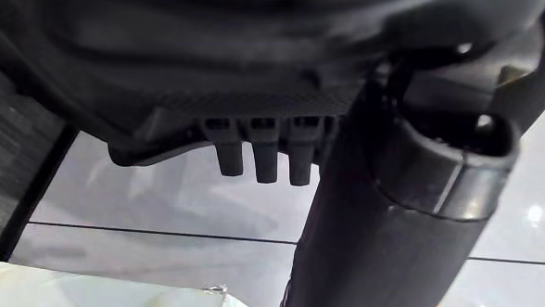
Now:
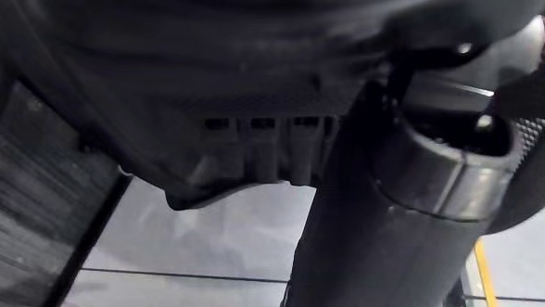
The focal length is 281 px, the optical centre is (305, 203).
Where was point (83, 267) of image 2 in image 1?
[31, 221]
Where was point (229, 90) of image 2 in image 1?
on the gripper
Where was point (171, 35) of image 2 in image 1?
on the gripper
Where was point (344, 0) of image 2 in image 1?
on the gripper
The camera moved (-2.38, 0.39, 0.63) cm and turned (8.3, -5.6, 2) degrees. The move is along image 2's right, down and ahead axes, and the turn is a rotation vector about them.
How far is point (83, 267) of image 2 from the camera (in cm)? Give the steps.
Match in image 1: (31, 221)
Lens distortion: small
Corrected for the turn = (31, 221) rotated by (-8.3, 5.6, -2) degrees = (76, 268)
Disparity in x = 76 − 83 = -7 px, too small to triangulate
Depth by eye ≈ 68.8 cm
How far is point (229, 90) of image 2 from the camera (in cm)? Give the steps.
Match in image 1: it moves with the camera, so can't triangulate
Depth by eye ≈ 6.2 cm
